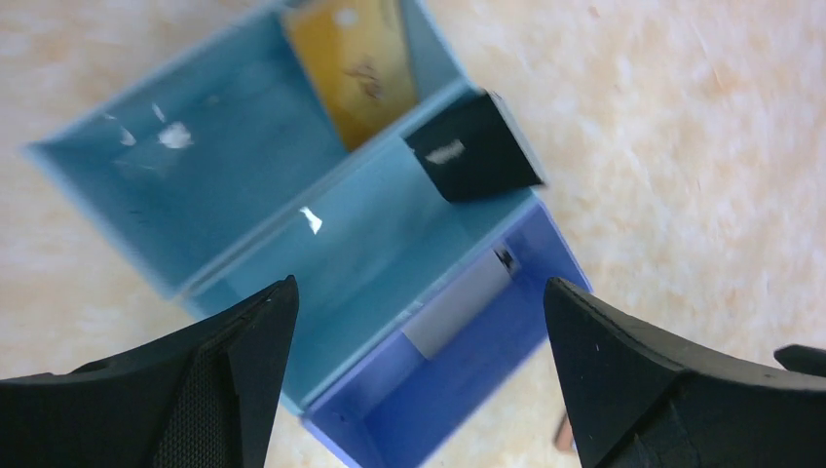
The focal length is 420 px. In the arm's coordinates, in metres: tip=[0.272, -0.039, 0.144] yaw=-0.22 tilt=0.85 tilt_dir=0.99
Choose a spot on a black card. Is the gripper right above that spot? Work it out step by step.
Black card: at (469, 145)
Where the gripper would land: (345, 247)
Error right in the picture ~ 0.057 m
Error up in the picture ~ 0.060 m
Picture right, in the arm's axes = (cos(yaw), sin(yaw)) = (cos(-0.22), sin(-0.22)) = (0.976, -0.218)
Picture up, in the arm's axes = (-sin(yaw), cos(yaw)) = (0.218, 0.976)
Move = error right * picture right + error up * picture up = 0.057 * (0.976, -0.218) + 0.060 * (0.218, 0.976) = (0.069, 0.046) m
Target = tip + move = (0.272, -0.039) + (0.069, 0.046) = (0.341, 0.007) m
Distance to move = sqrt(0.069**2 + 0.046**2) = 0.083 m
Lined up (within 0.02 m)? 0.083 >= 0.02, so no
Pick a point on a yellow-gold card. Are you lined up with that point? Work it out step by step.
Yellow-gold card: at (348, 39)
Where the gripper would land: (345, 247)
Error right in the picture ~ -0.009 m
Error up in the picture ~ 0.107 m
Picture right, in the arm's axes = (cos(yaw), sin(yaw)) = (cos(-0.22), sin(-0.22)) = (0.976, -0.218)
Picture up, in the arm's axes = (-sin(yaw), cos(yaw)) = (0.218, 0.976)
Move = error right * picture right + error up * picture up = -0.009 * (0.976, -0.218) + 0.107 * (0.218, 0.976) = (0.015, 0.106) m
Target = tip + move = (0.272, -0.039) + (0.015, 0.106) = (0.287, 0.067) m
Distance to move = sqrt(0.015**2 + 0.106**2) = 0.107 m
Lined up (within 0.02 m)? 0.107 >= 0.02, so no
